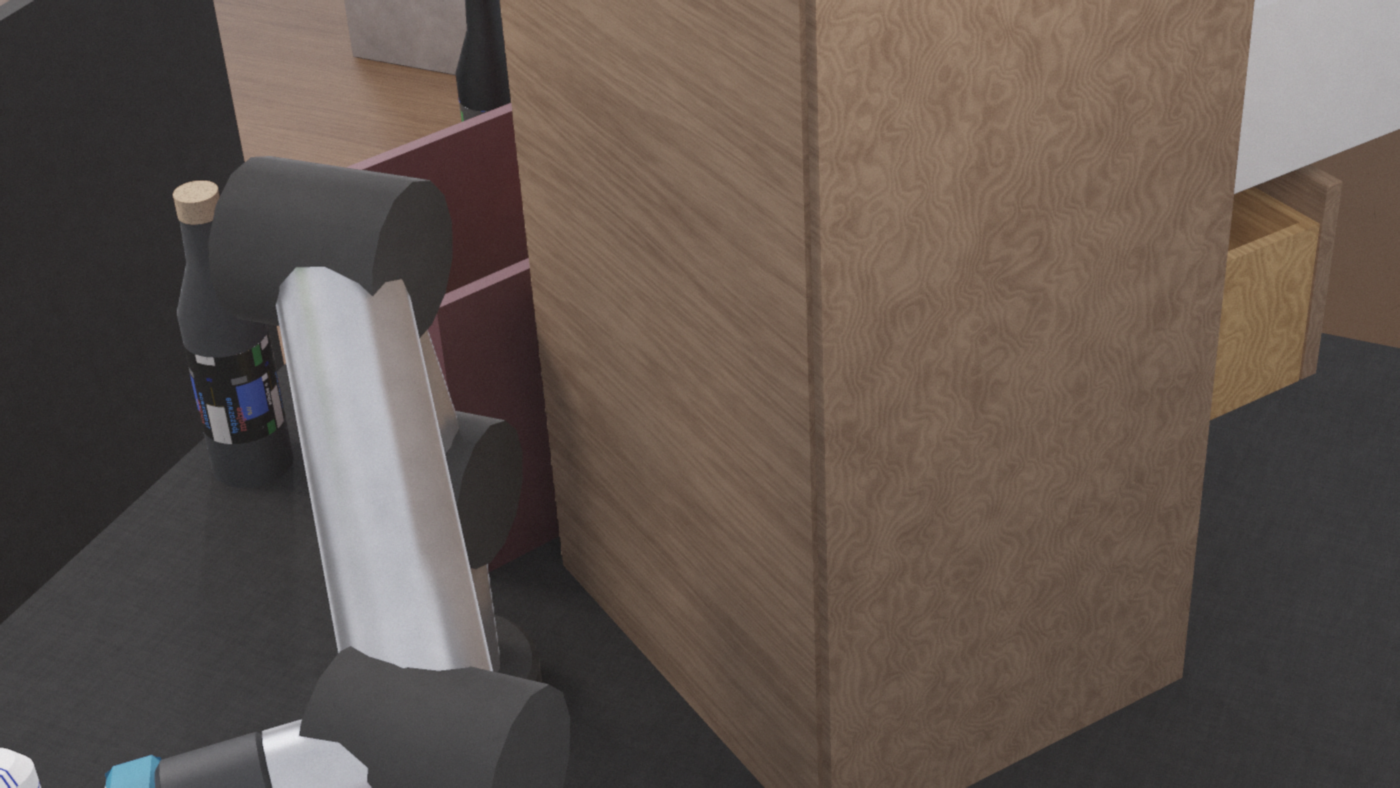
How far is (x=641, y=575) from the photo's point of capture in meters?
1.343

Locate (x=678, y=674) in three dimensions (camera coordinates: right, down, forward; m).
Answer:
(-0.014, 0.177, 1.346)

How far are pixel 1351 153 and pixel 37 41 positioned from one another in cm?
114.1

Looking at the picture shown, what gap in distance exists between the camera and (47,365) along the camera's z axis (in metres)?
1.887

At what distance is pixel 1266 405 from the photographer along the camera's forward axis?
1.579 meters

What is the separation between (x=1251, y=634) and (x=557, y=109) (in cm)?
56.4

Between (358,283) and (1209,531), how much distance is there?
0.672 m

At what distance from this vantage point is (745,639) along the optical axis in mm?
1233

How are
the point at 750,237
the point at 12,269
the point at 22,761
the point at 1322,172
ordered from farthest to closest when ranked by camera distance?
1. the point at 12,269
2. the point at 1322,172
3. the point at 750,237
4. the point at 22,761

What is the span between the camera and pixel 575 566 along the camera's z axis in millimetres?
1446

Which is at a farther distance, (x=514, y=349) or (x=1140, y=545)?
(x=514, y=349)

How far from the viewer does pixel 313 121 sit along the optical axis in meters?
3.693

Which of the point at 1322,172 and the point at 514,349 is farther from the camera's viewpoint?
the point at 514,349

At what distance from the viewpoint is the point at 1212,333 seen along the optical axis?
1.193m

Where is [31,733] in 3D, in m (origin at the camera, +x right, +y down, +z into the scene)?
(-0.425, 0.216, 1.355)

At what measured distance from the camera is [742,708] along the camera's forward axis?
4.175 ft

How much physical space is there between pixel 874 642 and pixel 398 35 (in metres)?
2.834
